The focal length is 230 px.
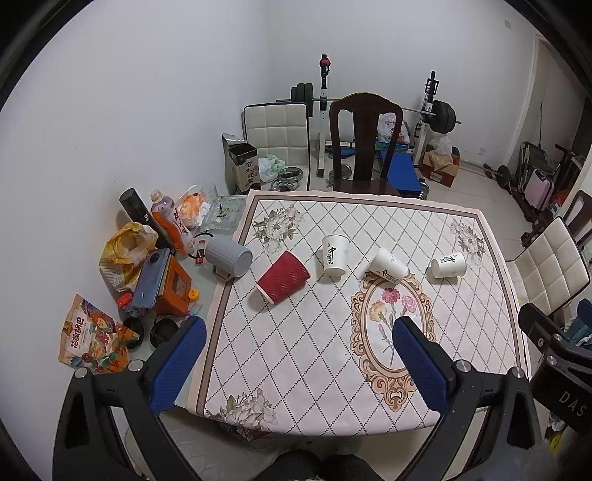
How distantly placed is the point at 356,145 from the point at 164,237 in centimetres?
107.8

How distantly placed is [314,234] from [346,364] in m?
0.36

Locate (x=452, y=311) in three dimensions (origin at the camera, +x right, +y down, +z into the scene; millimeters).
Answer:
(398, 154, 469)

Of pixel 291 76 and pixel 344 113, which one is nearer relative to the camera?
pixel 291 76

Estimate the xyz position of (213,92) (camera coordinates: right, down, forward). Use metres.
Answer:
(-0.392, -0.738, 0.814)

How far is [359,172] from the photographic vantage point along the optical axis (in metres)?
1.27

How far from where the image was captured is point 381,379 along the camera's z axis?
1.306 feet

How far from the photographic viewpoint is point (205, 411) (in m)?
0.37

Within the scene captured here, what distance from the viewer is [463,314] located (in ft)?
1.51

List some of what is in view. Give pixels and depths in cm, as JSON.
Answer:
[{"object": "dark wooden chair", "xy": [364, 144], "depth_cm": 114.2}, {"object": "white cup", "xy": [334, 254], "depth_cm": 52.8}, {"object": "orange box", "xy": [171, 289], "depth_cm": 45.9}, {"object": "grey cup", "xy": [229, 258], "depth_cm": 52.1}, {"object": "red ribbed cup", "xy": [283, 277], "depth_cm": 49.0}, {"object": "patterned tablecloth", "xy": [296, 352], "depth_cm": 45.2}]

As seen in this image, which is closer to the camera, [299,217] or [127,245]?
[127,245]

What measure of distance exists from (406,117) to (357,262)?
7.037 feet

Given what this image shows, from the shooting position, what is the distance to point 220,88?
86.9 cm

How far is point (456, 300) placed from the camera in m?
0.48

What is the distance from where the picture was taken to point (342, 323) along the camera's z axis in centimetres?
48.5

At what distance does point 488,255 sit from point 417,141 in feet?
5.92

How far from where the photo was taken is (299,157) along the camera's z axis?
135.6cm

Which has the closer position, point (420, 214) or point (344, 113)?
point (420, 214)
